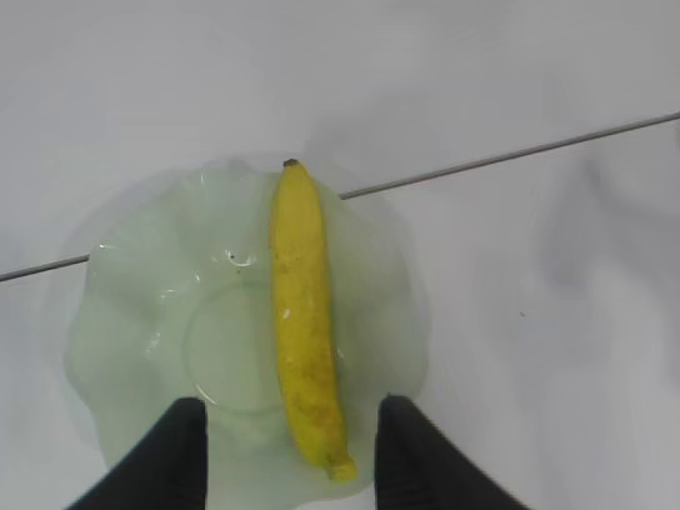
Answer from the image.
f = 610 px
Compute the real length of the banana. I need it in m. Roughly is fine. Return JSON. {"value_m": 0.19}
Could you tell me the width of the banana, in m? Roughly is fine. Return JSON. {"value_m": 0.04}
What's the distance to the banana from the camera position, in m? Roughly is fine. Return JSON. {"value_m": 0.39}
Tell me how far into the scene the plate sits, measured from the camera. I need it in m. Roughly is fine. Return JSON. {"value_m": 0.39}
